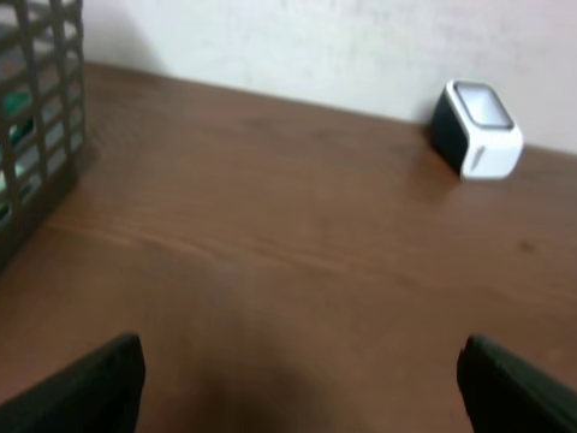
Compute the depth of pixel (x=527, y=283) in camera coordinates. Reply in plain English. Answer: Around 37.3 cm.
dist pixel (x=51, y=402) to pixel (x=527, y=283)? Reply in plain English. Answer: Around 41.3 cm, point to point.
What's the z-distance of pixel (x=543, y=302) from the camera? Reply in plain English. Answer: About 35.7 cm.
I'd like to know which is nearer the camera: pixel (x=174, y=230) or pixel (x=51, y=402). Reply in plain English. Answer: Pixel (x=51, y=402) is closest.
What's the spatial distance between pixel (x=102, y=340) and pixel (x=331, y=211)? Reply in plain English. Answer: Around 24.0 cm, point to point.
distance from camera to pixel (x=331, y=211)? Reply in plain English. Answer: The camera is 40.8 cm from pixel (x=331, y=211).
